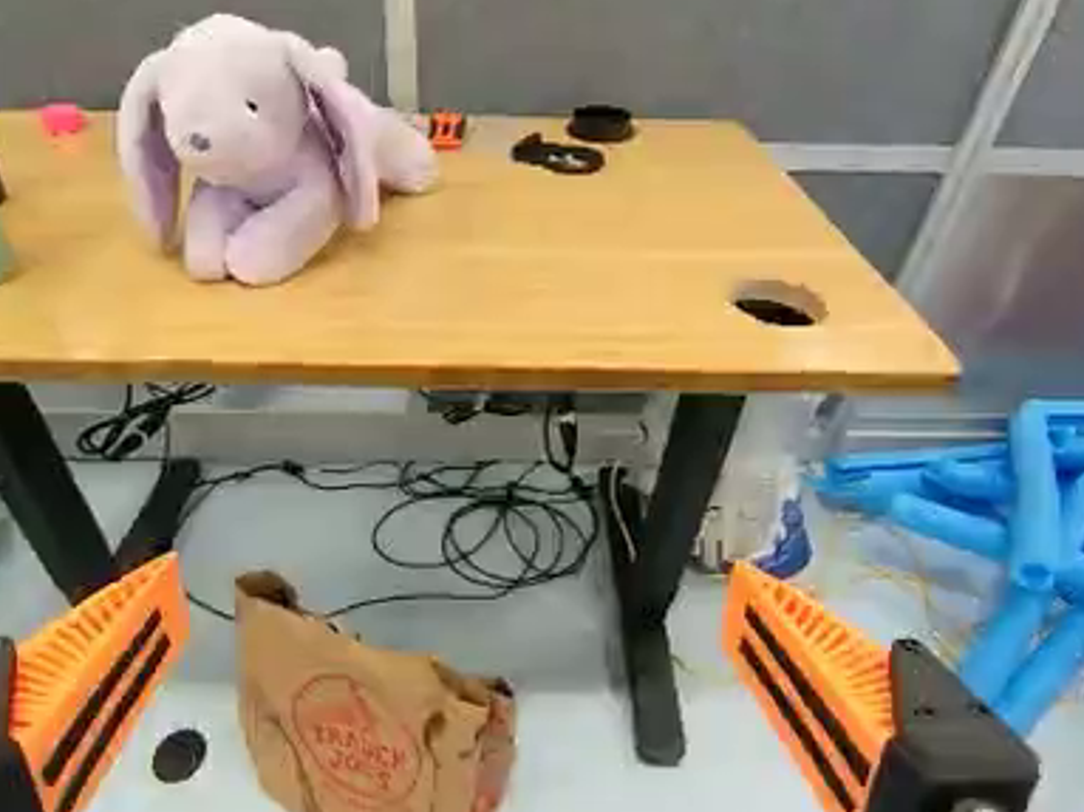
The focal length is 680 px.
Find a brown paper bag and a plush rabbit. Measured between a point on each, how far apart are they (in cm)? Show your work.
Brown paper bag: at (386, 748), depth ≈ 78.5 cm
Plush rabbit: at (241, 106), depth ≈ 50.0 cm
Difference in the image plane ≈ 61.5 cm
Depth difference = 78.5 − 50.0 = 28.5 cm
Straight-line distance = √(difference in the image plane² + depth difference²) = √(61.5² + 28.5²) = 67.8 cm
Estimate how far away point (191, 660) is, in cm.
108.5
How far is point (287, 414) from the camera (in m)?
1.370
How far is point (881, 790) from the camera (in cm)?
11.5
